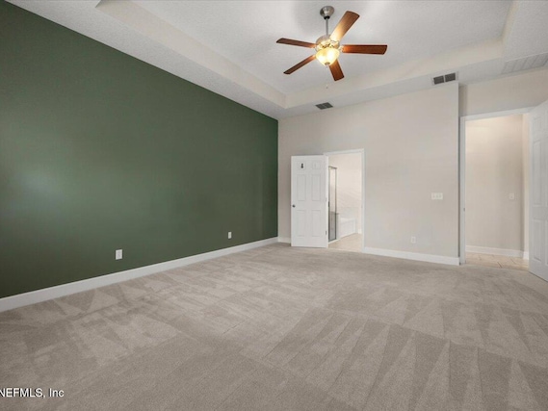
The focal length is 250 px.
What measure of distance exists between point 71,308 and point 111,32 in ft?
10.5

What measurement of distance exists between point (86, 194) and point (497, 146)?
723 cm

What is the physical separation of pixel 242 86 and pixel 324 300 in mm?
3783

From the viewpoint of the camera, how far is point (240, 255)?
191 inches

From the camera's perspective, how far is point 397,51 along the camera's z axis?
3.91m

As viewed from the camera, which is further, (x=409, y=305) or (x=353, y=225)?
(x=353, y=225)

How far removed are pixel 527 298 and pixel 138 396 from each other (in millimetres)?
3870

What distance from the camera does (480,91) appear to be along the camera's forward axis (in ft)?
14.3

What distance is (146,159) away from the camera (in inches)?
141

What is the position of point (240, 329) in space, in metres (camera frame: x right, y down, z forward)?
(-0.29, 1.05, 2.08)

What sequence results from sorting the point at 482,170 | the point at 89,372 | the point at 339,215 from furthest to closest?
the point at 339,215 > the point at 482,170 > the point at 89,372

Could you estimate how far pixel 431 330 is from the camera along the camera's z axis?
2123 millimetres

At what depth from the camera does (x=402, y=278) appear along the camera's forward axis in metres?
3.53

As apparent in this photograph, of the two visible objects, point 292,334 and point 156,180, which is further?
point 156,180

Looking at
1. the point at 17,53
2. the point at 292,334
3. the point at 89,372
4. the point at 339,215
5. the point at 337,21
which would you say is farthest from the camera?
the point at 339,215

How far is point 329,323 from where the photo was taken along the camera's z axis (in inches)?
86.7

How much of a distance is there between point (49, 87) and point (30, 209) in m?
1.37

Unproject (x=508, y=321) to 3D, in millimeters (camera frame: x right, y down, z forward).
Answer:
(2099, 1049, 2299)

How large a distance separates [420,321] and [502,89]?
14.0 ft

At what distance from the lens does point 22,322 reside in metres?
2.14

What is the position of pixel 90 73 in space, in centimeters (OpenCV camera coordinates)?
(-230, -164, 300)

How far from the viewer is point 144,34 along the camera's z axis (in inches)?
117
